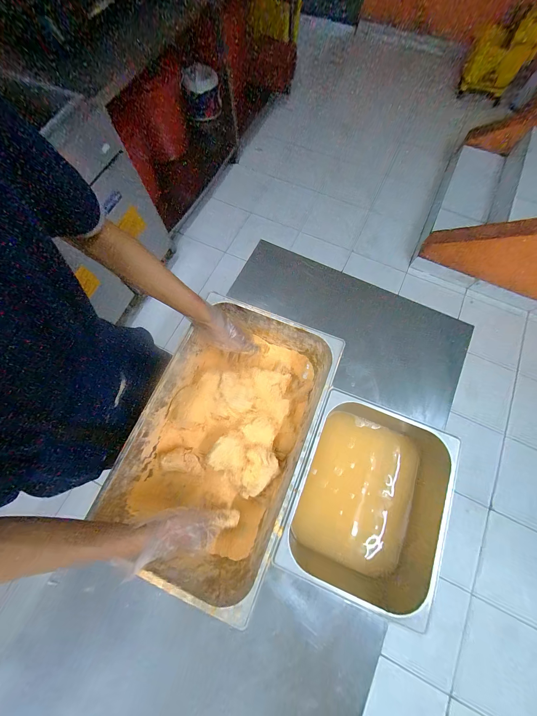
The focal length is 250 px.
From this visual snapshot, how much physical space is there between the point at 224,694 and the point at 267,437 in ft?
1.708

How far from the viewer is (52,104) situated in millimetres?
309

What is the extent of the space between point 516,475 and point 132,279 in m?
1.690

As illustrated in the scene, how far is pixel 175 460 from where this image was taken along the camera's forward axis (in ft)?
1.793

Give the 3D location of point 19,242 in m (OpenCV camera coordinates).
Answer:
(-0.373, -0.173, 0.378)

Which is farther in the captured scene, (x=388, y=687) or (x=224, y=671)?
(x=388, y=687)

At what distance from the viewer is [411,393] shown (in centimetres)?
67.1

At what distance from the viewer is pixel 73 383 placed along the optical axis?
0.486 metres

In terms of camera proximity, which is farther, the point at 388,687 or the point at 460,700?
the point at 388,687

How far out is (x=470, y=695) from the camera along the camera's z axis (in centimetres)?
110.8

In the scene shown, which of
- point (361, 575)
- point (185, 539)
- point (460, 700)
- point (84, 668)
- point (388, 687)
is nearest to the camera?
point (185, 539)

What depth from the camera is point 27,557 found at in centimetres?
33.0

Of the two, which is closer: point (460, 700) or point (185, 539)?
point (185, 539)

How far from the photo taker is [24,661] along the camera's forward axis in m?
0.527

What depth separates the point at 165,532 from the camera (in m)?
0.393

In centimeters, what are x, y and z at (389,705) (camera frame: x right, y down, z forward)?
(57.6, 165.5, 120.3)

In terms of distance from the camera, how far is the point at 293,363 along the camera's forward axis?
0.658 meters

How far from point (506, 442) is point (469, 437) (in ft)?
0.543

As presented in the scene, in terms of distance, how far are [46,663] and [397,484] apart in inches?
32.69

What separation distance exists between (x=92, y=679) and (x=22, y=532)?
0.478 meters

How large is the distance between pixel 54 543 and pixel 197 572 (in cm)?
25.2

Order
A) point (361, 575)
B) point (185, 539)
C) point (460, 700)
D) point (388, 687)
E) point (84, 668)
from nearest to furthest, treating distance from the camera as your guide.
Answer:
point (185, 539) → point (361, 575) → point (84, 668) → point (460, 700) → point (388, 687)

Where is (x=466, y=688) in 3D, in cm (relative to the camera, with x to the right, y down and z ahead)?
(87.8, 146.6, 112.1)
